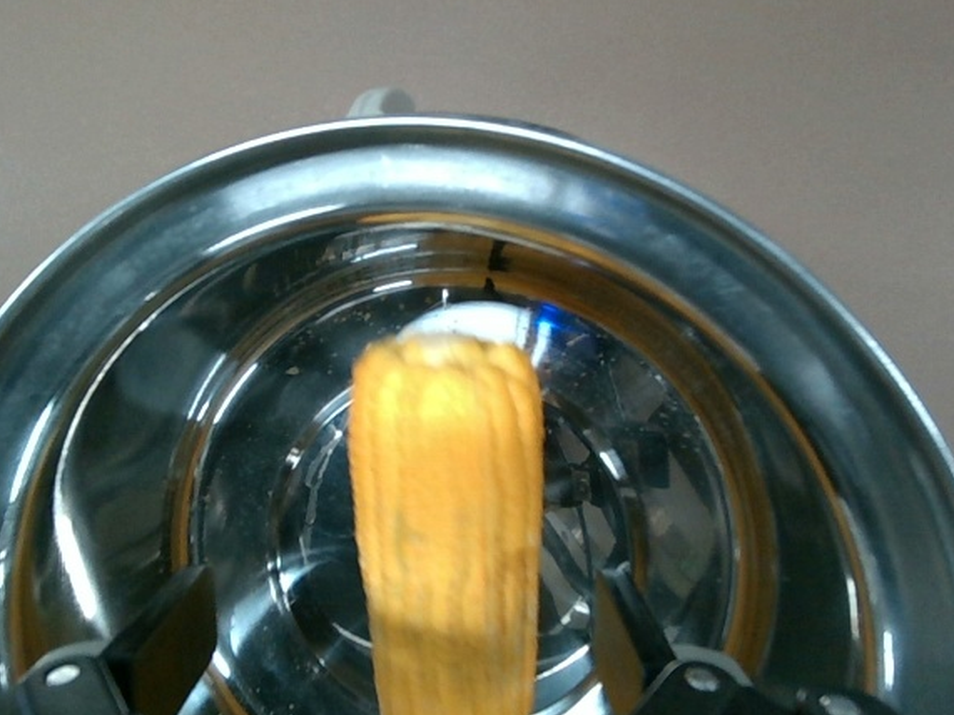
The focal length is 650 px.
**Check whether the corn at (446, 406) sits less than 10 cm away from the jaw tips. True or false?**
true

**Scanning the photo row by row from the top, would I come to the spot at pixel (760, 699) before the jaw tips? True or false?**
false

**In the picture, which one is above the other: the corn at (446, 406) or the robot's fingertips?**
the corn at (446, 406)

